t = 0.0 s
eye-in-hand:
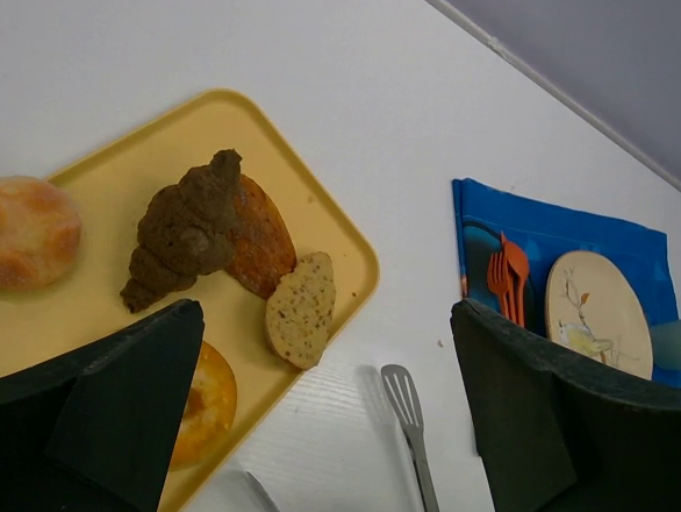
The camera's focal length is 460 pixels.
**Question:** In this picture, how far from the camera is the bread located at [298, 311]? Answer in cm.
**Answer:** 34.4 cm

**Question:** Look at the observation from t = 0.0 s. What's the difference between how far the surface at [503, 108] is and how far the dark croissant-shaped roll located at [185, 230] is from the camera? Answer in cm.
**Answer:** 30.1 cm

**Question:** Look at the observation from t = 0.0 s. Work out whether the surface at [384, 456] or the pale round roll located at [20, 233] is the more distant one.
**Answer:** the surface at [384, 456]

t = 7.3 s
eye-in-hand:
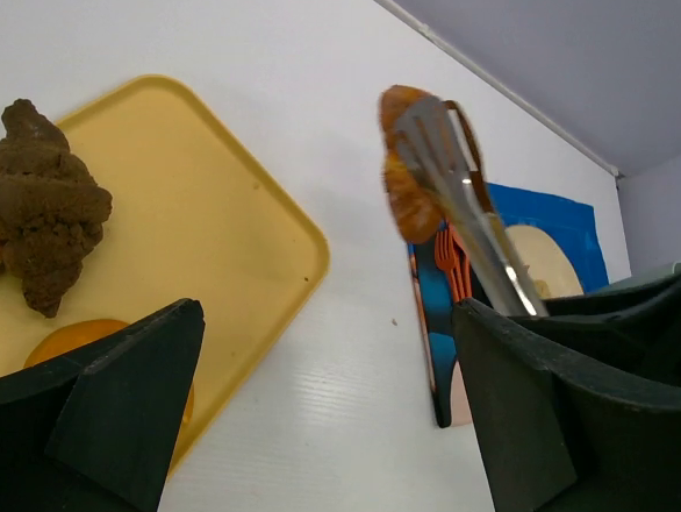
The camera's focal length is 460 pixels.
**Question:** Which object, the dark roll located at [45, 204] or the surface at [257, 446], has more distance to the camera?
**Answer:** the surface at [257, 446]

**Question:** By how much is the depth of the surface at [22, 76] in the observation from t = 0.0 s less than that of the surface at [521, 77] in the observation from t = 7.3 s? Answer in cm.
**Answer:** 39.8 cm

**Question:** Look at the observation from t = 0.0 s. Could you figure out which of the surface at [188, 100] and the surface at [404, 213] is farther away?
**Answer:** the surface at [404, 213]

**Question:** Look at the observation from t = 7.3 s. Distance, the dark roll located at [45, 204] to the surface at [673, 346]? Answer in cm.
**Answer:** 30.9 cm

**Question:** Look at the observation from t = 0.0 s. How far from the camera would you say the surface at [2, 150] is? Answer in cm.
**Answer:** 29.9 cm

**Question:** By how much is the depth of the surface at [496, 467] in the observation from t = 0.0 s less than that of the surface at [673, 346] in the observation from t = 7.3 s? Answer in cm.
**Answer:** 7.3 cm

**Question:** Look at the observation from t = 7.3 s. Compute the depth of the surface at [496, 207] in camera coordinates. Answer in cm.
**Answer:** 59.2 cm

